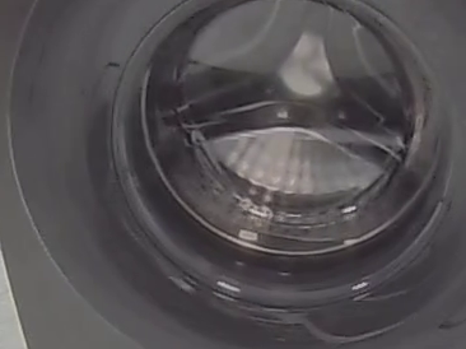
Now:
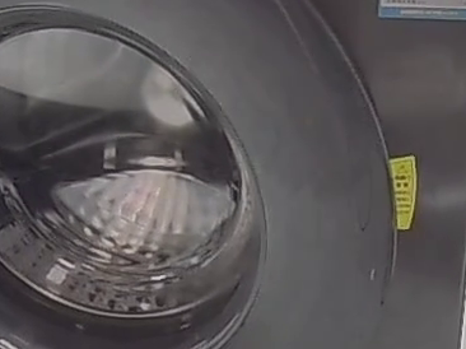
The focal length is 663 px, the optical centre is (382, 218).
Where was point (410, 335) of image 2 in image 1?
out of view
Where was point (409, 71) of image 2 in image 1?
out of view
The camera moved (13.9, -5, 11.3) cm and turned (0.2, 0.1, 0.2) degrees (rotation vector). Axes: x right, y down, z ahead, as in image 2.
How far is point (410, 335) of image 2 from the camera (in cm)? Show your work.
Same point in image 1: out of view, so can't triangulate
Estimated depth ≈ 50.9 cm
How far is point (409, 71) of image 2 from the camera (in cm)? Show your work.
Same point in image 1: out of view, so can't triangulate
Estimated depth ≈ 41.9 cm
